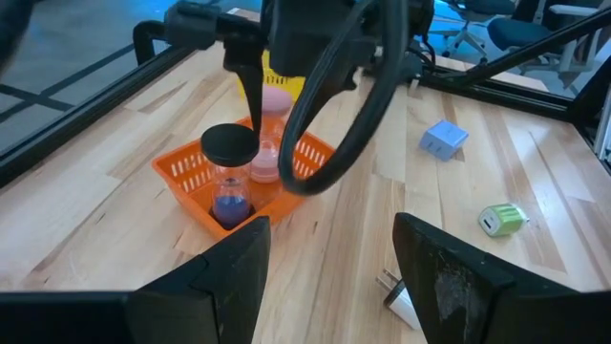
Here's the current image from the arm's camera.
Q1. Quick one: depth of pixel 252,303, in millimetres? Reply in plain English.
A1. Pixel 252,303 has a depth from the camera of 82 millimetres.

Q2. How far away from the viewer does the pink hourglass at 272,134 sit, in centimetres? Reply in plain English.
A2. The distance between the lens and the pink hourglass at 272,134 is 33 centimetres.

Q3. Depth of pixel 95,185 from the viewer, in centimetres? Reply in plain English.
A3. The camera sees pixel 95,185 at a depth of 32 centimetres.

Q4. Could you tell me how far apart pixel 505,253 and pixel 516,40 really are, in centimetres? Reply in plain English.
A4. distance from pixel 505,253 to pixel 516,40 is roughly 230 centimetres

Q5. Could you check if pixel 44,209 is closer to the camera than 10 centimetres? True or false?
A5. false

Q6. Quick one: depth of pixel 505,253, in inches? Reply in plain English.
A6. The camera is separated from pixel 505,253 by 13 inches.

